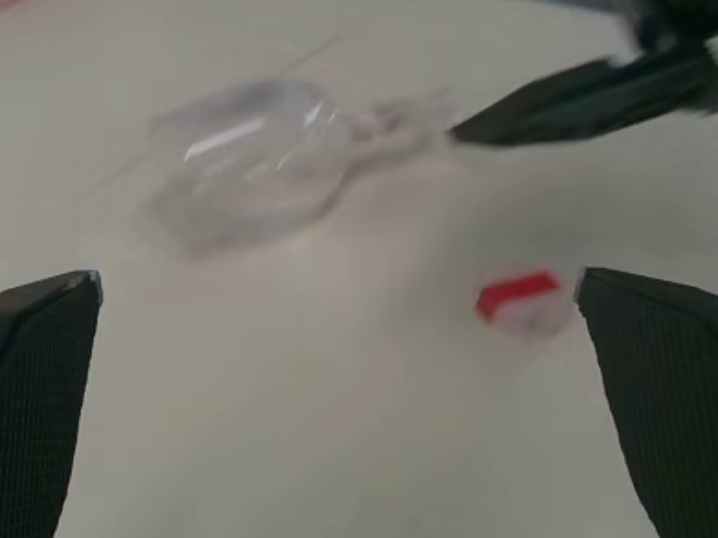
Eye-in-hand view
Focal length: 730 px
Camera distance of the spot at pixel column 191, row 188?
Along the camera's viewing axis, the spot at pixel column 191, row 188 is 30.9 cm out.
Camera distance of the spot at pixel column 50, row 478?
Along the camera's viewing axis, the spot at pixel column 50, row 478 is 7.8 cm out.
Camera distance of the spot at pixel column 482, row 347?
Along the camera's viewing axis, the spot at pixel column 482, row 347 is 28.6 cm out.
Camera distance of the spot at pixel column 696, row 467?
Along the camera's viewing axis, the spot at pixel column 696, row 467 is 8.1 cm out.
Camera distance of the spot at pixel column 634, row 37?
Along the camera's viewing axis, the spot at pixel column 634, row 37 is 23.3 cm out.
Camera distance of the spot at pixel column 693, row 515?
Along the camera's viewing axis, the spot at pixel column 693, row 515 is 8.2 cm out.
